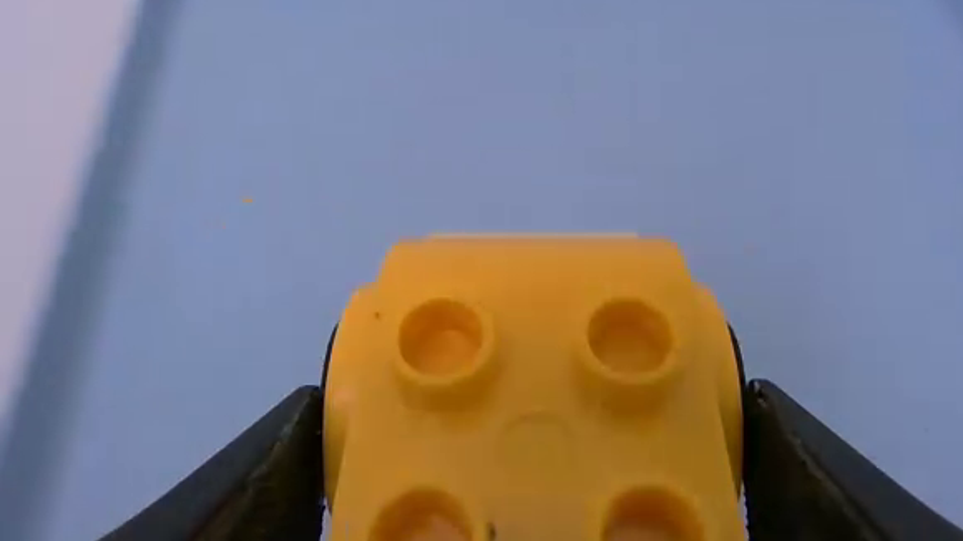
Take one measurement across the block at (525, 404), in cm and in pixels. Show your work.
Actual size ~ 5.3 cm
Opposite edges: (326, 404), (739, 404)
Size in the image = 739 - 326 = 413 px
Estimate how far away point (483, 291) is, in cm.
8.6
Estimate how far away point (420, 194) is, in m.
0.176
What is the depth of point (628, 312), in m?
0.084
